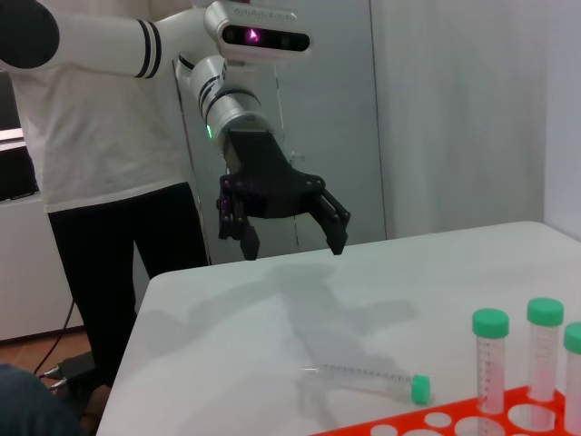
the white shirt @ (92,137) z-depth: 112 centimeters
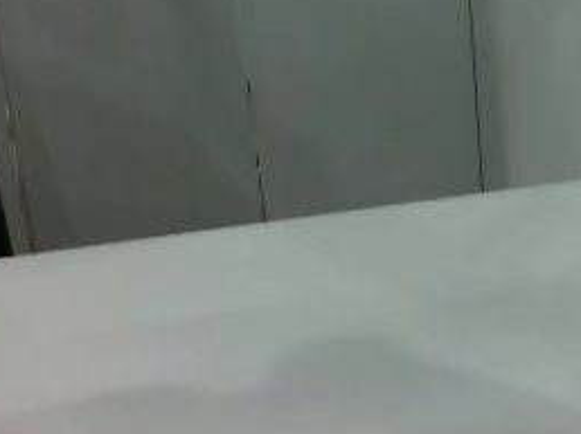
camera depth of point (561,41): 156 centimeters
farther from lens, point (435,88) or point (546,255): point (435,88)
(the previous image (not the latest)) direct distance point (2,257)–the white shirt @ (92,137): 119 centimeters
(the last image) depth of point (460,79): 200 centimeters
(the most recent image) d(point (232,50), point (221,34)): 3 centimeters
